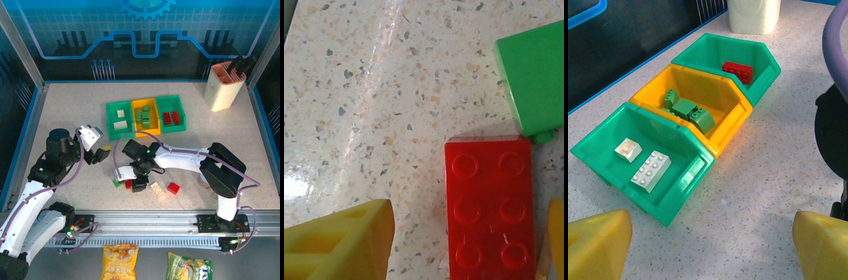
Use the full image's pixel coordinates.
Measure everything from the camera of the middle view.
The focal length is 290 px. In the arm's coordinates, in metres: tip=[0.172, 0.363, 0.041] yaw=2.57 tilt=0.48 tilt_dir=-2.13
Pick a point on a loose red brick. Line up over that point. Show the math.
Loose red brick: at (489, 208)
Going straight down, the gripper lands at: (469, 202)
Offset right in the picture ~ 0.008 m
Offset up in the picture ~ -0.002 m
Picture right, in the arm's axes = (cos(yaw), sin(yaw)) = (cos(2.57), sin(2.57)) = (-0.841, 0.541)
Picture up, in the arm's axes = (-sin(yaw), cos(yaw)) = (-0.541, -0.841)
Move = offset right * picture right + offset up * picture up = 0.008 * (-0.841, 0.541) + (-0.002) * (-0.541, -0.841) = (-0.006, 0.006) m
Goal = tip + move = (0.172, 0.363) + (-0.006, 0.006) = (0.166, 0.369) m
Distance to move = sqrt((-0.006)**2 + 0.006**2) = 0.008 m
Lined up to begin with (within 0.02 m)? 0.008 < 0.02, so yes
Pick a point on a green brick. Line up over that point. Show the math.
Green brick: at (547, 79)
Going straight down, the gripper lands at: (469, 202)
Offset right in the picture ~ 0.031 m
Offset up in the picture ~ 0.045 m
Picture right, in the arm's axes = (cos(yaw), sin(yaw)) = (cos(2.57), sin(2.57)) = (-0.841, 0.541)
Picture up, in the arm's axes = (-sin(yaw), cos(yaw)) = (-0.541, -0.841)
Move = offset right * picture right + offset up * picture up = 0.031 * (-0.841, 0.541) + 0.045 * (-0.541, -0.841) = (-0.050, -0.021) m
Goal = tip + move = (0.172, 0.363) + (-0.050, -0.021) = (0.122, 0.342) m
Distance to move = sqrt((-0.050)**2 + (-0.021)**2) = 0.054 m
Lined up to begin with (within 0.02 m)? 0.054 >= 0.02, so no
